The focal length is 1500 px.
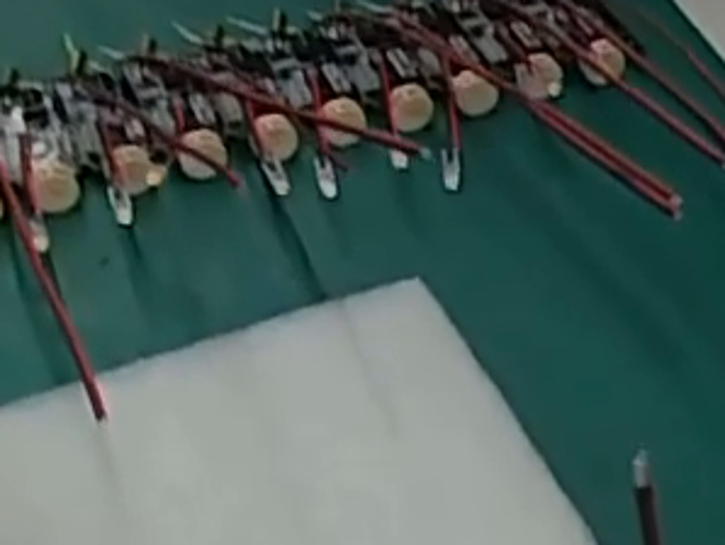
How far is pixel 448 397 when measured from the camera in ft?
0.87

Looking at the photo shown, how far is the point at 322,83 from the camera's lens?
343 mm

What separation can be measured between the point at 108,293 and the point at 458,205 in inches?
2.94

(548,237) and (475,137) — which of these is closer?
(548,237)

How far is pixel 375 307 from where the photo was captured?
284mm

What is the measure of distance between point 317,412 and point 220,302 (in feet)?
0.16

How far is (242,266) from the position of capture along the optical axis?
0.31 m

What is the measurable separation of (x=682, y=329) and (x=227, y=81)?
0.402 ft

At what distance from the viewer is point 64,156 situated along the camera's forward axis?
0.33 meters

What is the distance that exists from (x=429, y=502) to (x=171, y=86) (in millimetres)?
134

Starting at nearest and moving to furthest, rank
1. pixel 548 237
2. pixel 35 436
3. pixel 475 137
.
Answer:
pixel 35 436
pixel 548 237
pixel 475 137

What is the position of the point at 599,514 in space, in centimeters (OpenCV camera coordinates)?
(4.0, 4.1, 24.9)

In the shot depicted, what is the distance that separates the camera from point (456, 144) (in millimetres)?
332

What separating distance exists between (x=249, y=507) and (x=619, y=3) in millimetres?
169

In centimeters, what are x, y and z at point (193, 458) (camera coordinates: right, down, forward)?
(-2.9, 3.2, 25.9)

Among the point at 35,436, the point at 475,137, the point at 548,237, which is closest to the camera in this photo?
the point at 35,436

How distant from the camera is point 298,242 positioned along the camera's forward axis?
314 mm

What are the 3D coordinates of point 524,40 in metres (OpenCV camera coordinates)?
(0.038, -0.055, 0.354)

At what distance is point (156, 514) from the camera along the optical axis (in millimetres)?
251

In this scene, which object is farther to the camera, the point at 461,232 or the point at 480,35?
the point at 480,35

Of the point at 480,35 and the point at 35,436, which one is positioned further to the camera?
the point at 480,35

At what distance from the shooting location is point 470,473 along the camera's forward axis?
254 mm
